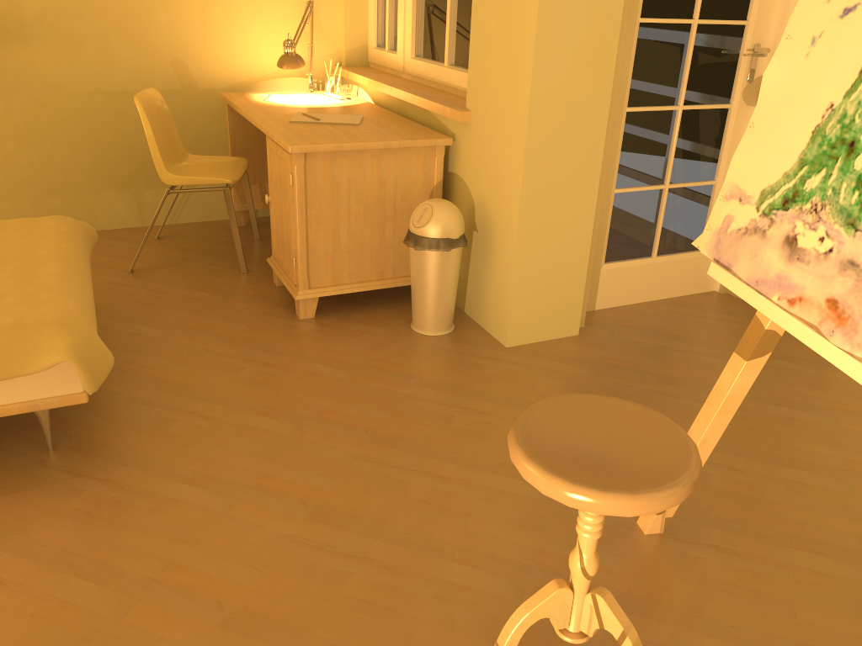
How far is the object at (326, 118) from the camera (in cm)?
329.1
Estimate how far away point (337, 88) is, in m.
3.88
